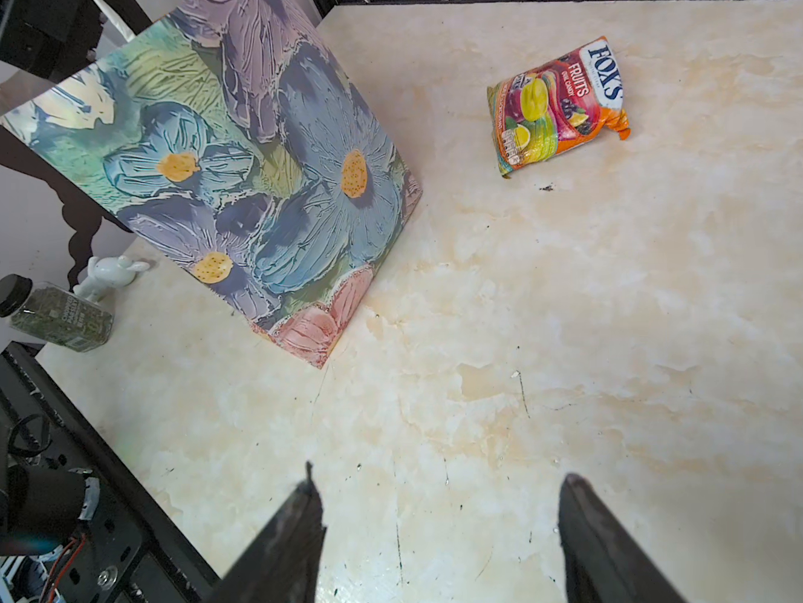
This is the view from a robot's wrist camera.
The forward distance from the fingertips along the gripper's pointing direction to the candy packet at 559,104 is 14.5 inches.
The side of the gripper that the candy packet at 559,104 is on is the right.
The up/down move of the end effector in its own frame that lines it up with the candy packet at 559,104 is 1.6 inches up.
